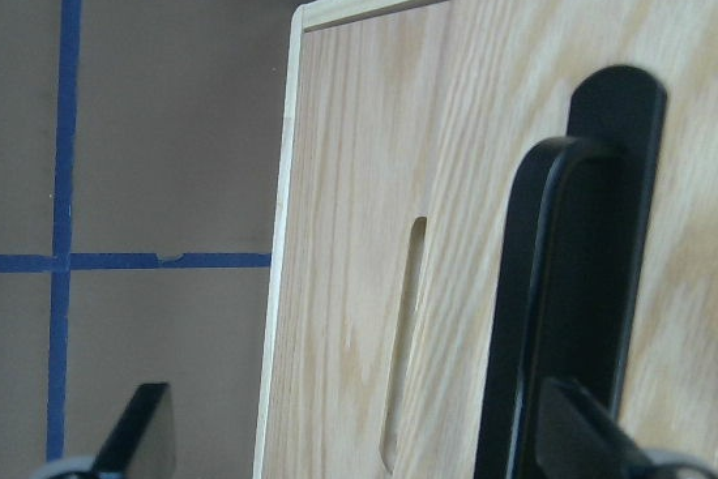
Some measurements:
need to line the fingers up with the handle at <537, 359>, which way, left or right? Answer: From what I can see, right.
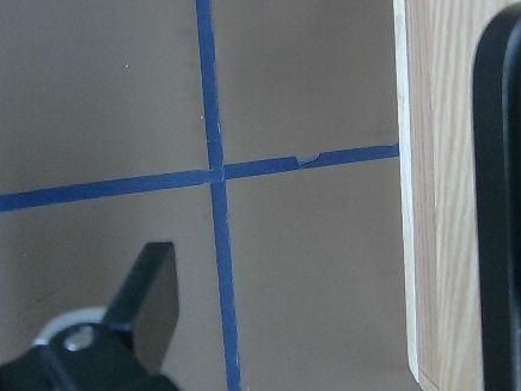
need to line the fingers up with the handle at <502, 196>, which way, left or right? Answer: From what I can see, right.
